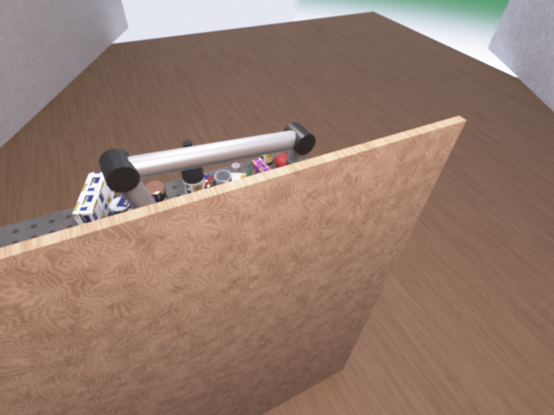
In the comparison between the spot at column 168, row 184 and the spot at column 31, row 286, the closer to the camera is the spot at column 31, row 286.
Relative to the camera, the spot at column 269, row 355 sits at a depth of 44 inches.
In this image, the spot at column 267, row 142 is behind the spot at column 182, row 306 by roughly 9 inches.
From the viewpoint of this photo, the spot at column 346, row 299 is 43 inches away.
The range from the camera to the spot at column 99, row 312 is 23 inches.
